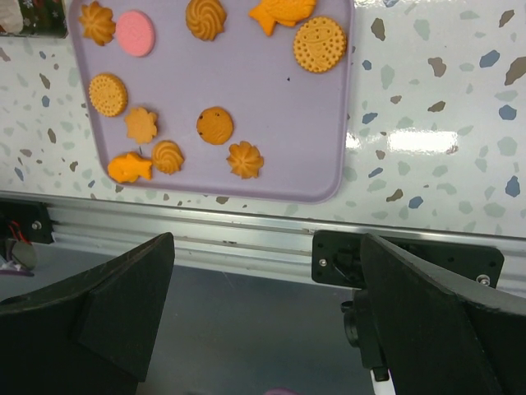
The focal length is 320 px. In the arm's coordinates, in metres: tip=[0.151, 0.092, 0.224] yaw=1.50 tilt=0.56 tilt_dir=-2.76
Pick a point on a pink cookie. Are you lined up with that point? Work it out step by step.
Pink cookie: pixel (136, 34)
Going straight down, the gripper lands at: (323, 147)
Gap right in the image ~ -0.202 m
Gap up in the image ~ 0.113 m
Image right, in the arm's axes = (cos(yaw), sin(yaw)) = (cos(1.50), sin(1.50)) = (0.071, 0.997)
Image up, in the arm's axes = (-sin(yaw), cos(yaw)) = (-0.997, 0.071)
Move = gap right * image right + gap up * image up = -0.202 * (0.071, 0.997) + 0.113 * (-0.997, 0.071) = (-0.127, -0.193) m
Target = tip + move = (0.151, 0.092) + (-0.127, -0.193) = (0.024, -0.101) m
Distance to move = sqrt((-0.127)**2 + (-0.193)**2) = 0.231 m
Lined up (within 0.02 m)? 0.231 >= 0.02, so no
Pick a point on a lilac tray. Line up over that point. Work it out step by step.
Lilac tray: pixel (288, 110)
Going straight down, the gripper lands at: (323, 147)
Gap right in the image ~ -0.039 m
Gap up in the image ~ 0.037 m
Image right, in the arm's axes = (cos(yaw), sin(yaw)) = (cos(1.50), sin(1.50)) = (0.071, 0.997)
Image up, in the arm's axes = (-sin(yaw), cos(yaw)) = (-0.997, 0.071)
Move = gap right * image right + gap up * image up = -0.039 * (0.071, 0.997) + 0.037 * (-0.997, 0.071) = (-0.040, -0.036) m
Target = tip + move = (0.151, 0.092) + (-0.040, -0.036) = (0.111, 0.056) m
Distance to move = sqrt((-0.040)**2 + (-0.036)**2) = 0.054 m
Lined up before the move (within 0.02 m)? 0.054 >= 0.02, so no
